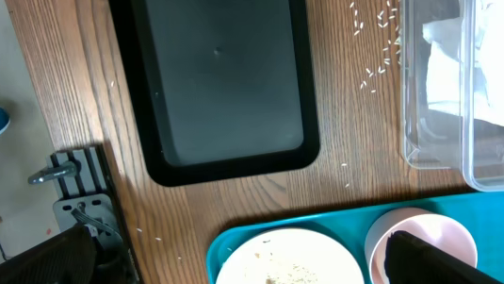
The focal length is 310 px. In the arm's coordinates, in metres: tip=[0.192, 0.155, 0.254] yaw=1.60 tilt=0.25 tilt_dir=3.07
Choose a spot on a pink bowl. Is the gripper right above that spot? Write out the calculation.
Pink bowl: at (431, 226)
Going straight down, the gripper lands at: (234, 116)
Error right in the image: about 0.222 m
Error up in the image: about -0.118 m
Image right, in the arm's axes = (cos(yaw), sin(yaw)) = (cos(1.60), sin(1.60)) = (-0.029, 1.000)
Image up, in the arm's axes = (-sin(yaw), cos(yaw)) = (-1.000, -0.029)
Move = error right * image right + error up * image up = 0.222 * (-0.029, 1.000) + (-0.118) * (-1.000, -0.029) = (0.112, 0.225) m
Goal = tip + move = (0.192, 0.155) + (0.112, 0.225) = (0.304, 0.380) m
Length of the move = sqrt(0.112^2 + 0.225^2) = 0.251 m
Lined up (within 0.02 m)? 0.251 >= 0.02, so no
